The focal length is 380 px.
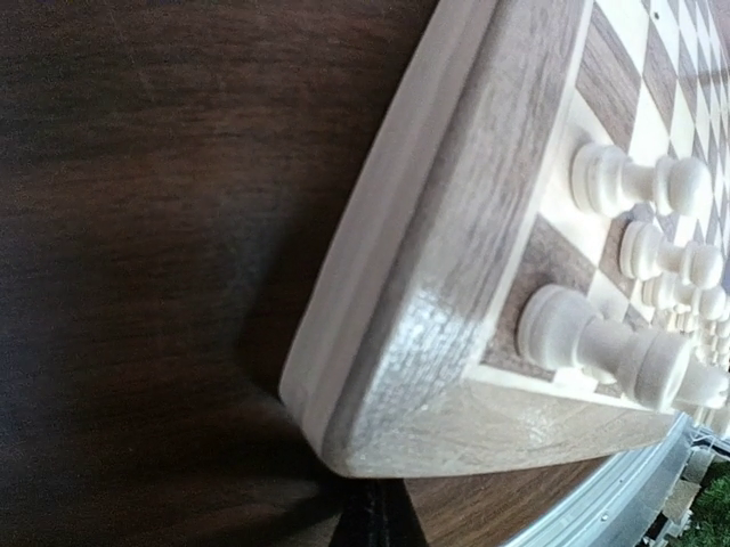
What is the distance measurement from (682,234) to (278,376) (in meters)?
0.157

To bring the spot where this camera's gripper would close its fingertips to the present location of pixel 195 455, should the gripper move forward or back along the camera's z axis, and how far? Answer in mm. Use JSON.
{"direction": "back", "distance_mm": 26}

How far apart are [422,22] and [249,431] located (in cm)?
9.6

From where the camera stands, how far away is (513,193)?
0.202ft

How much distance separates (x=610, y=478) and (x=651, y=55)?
0.894 ft

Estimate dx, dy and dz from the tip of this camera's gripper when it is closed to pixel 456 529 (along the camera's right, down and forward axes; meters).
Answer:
(0.030, 0.040, 0.032)

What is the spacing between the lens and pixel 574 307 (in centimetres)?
6.7

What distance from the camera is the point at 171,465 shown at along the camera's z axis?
0.065 m

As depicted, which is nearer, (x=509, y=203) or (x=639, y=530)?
(x=509, y=203)

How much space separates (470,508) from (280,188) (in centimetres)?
12.9

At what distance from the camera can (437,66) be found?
61 mm

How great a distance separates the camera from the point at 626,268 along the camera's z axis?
0.089 meters

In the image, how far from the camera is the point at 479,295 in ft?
0.206

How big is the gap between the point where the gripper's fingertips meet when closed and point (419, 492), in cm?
2.1

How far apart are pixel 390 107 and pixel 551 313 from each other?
5.2 centimetres

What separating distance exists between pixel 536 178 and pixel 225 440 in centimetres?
7.9

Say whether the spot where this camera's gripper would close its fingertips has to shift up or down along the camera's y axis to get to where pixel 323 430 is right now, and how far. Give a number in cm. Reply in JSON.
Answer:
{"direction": "up", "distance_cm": 3.0}

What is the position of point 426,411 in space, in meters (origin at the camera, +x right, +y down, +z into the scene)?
(0.009, 0.022, 0.063)

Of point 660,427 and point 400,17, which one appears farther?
point 660,427

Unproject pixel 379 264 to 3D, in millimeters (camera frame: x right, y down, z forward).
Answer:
(1, -3, 58)

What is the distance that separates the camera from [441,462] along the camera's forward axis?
69mm

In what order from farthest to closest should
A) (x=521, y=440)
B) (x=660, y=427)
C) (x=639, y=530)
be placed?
1. (x=639, y=530)
2. (x=660, y=427)
3. (x=521, y=440)

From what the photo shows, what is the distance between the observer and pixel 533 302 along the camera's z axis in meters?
0.070

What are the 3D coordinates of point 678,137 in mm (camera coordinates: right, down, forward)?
(110, -54, 103)

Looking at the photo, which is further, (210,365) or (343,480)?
(343,480)

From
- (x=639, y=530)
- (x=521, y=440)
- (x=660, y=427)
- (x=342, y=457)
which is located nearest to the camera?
(x=342, y=457)

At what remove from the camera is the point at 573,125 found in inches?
2.62
